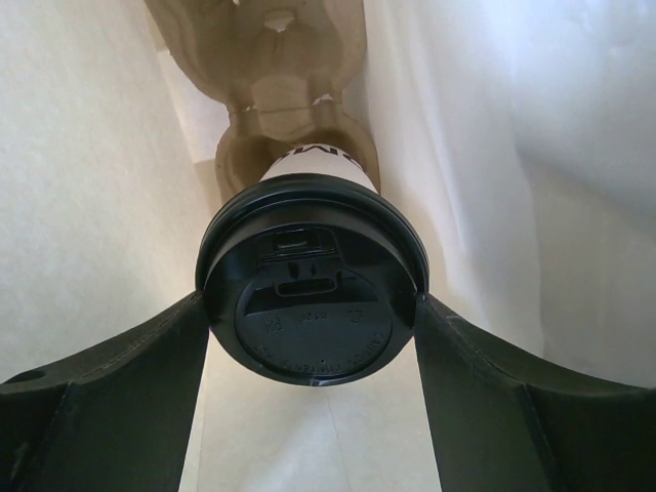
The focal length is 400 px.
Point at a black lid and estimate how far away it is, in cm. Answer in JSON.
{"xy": [313, 267], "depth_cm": 13.1}
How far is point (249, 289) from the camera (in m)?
0.134
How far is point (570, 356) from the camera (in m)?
0.256
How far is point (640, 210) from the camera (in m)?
0.199
